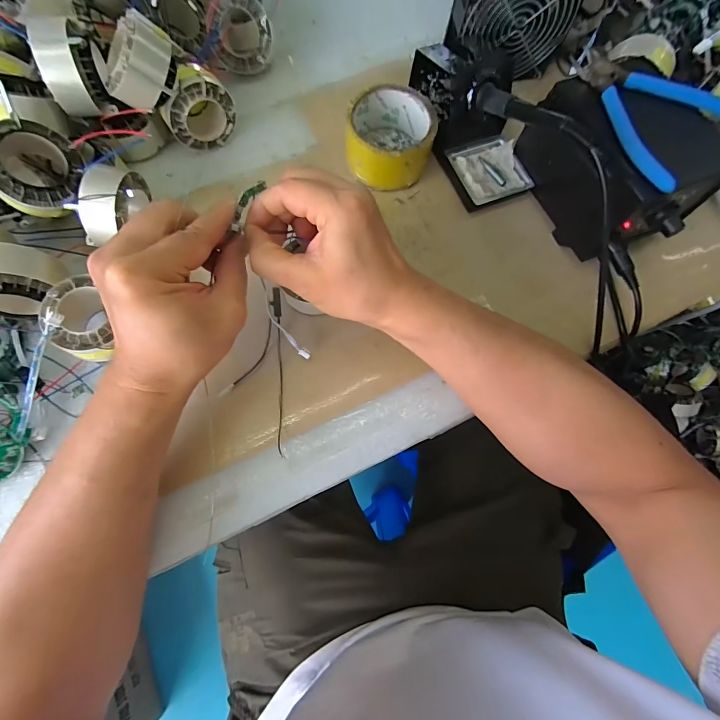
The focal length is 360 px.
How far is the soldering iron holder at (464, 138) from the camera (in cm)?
35.3
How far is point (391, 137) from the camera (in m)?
0.34
